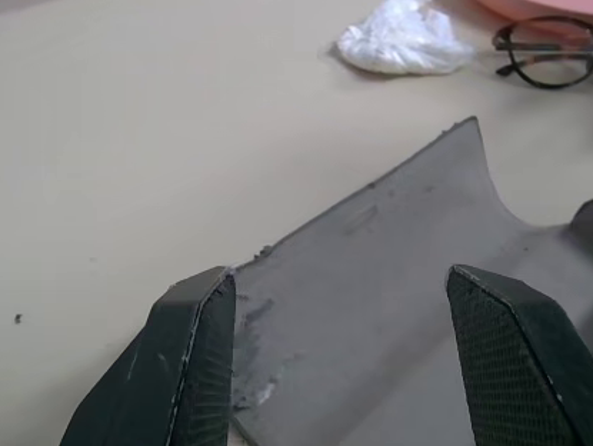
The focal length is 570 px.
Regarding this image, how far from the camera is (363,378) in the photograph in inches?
6.94

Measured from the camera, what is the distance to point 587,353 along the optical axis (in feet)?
0.229

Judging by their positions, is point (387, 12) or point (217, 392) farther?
point (387, 12)

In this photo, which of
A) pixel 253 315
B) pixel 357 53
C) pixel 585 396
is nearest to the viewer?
pixel 585 396

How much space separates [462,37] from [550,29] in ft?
0.176

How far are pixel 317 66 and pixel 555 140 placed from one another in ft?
0.471

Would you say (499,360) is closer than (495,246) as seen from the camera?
Yes

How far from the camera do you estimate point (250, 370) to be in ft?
0.595

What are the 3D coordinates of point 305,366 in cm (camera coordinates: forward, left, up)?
(18.2, -0.3, -4.7)

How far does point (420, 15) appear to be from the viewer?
0.356m

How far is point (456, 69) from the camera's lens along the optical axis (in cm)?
34.1

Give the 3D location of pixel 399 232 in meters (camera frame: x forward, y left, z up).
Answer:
(0.220, -0.040, -0.004)

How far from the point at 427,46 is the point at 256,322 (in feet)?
0.704

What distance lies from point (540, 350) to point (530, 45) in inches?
12.71

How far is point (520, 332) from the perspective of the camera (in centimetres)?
7.3

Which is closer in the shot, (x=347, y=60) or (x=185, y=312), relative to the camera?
(x=185, y=312)

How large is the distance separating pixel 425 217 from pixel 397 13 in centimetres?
17.9

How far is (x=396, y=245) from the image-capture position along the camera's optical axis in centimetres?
21.8

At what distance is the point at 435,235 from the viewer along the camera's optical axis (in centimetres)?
22.4

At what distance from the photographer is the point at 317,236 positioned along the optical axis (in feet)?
0.684

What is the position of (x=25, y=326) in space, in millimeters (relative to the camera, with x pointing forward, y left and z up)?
(202, 99, -38)

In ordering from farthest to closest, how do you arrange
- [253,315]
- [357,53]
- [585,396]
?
[357,53], [253,315], [585,396]

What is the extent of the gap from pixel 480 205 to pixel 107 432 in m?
0.200
